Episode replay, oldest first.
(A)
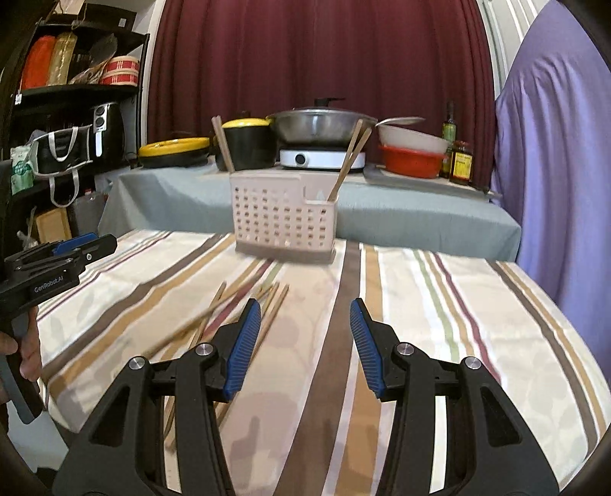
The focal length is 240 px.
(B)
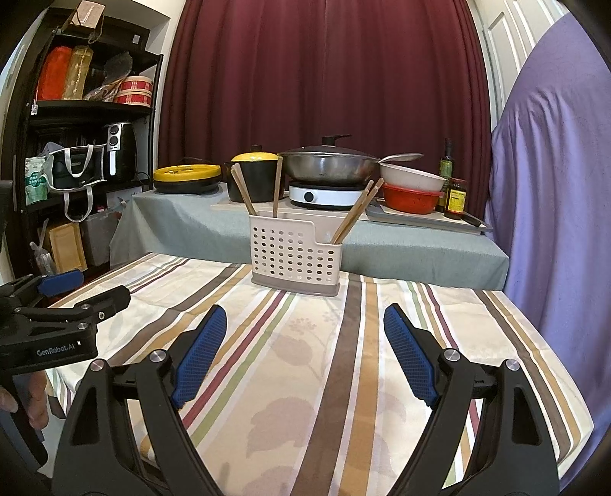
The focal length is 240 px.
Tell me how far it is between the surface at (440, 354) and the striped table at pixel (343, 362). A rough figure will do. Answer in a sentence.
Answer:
The distance separating the surface at (440, 354) and the striped table at pixel (343, 362) is roughly 0.23 m.
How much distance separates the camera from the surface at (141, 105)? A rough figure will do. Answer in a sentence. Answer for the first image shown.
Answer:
The distance between the lens and the surface at (141, 105) is 0.82 m.
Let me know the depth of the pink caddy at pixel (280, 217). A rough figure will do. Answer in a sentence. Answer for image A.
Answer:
The distance from the camera to the pink caddy at pixel (280, 217) is 0.37 m.
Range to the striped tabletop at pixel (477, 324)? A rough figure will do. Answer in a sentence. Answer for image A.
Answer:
The estimated depth of the striped tabletop at pixel (477, 324) from the camera is 0.23 m.
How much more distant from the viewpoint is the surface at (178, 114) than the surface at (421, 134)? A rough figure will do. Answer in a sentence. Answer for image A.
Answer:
The offset in depth of the surface at (178, 114) relative to the surface at (421, 134) is 0.50 m.
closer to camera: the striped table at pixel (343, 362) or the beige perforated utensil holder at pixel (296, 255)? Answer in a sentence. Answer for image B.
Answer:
In the depth comparison of the striped table at pixel (343, 362) and the beige perforated utensil holder at pixel (296, 255), the closer one is the striped table.
